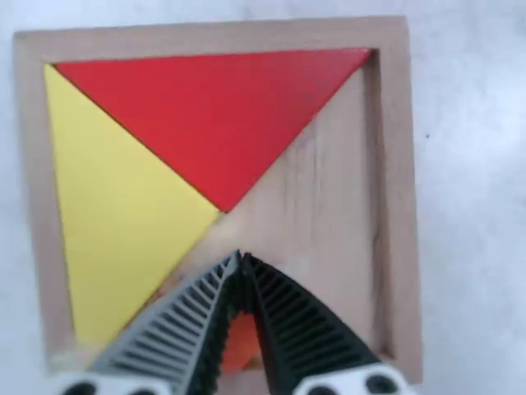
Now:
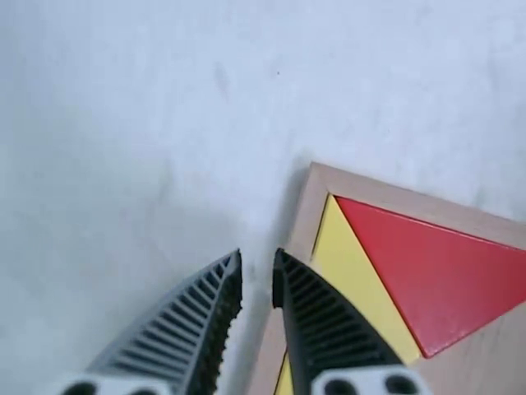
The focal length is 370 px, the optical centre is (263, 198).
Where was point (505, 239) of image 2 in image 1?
[283, 46]
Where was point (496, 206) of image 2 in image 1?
[274, 14]
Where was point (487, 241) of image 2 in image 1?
[262, 56]
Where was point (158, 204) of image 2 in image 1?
out of view
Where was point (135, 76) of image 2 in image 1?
out of view
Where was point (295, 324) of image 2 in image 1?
on the gripper
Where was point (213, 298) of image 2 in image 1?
on the gripper
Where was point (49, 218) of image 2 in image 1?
out of view
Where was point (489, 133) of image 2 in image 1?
out of view
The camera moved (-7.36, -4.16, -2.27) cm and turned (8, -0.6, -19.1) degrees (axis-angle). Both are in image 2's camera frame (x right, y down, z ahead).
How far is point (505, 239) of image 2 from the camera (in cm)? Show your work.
Same point in image 1: (283, 46)
Lens distortion: small
Without the rotation = (283, 46) rotated by (-8, 0.6, 19.1) degrees = (324, 117)
Parallax in x = 324 - 505 = -181 px
Pixels from centre = 324 - 263 = 61 px
Depth = (focal length × move right - pixels from centre × move ahead) / parallax = (370 × (-7.36) - 61 × (-2.27)) / (-181) = (-2723.2 - (-138.47)) / (-181) = -2584.73 / (-181) = 14.3 cm
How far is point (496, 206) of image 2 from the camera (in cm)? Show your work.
Same point in image 1: (274, 14)
Lens distortion: small
Without the rotation = (274, 14) rotated by (-8, 0.6, 19.1) degrees = (325, 87)
Parallax in x = 325 - 496 = -171 px
Pixels from centre = 325 - 263 = 62 px
Depth = (focal length × move right - pixels from centre × move ahead) / parallax = (370 × (-7.36) - 62 × (-2.27)) / (-171) = (-2723.2 - (-140.74)) / (-171) = -2582.46 / (-171) = 15.1 cm
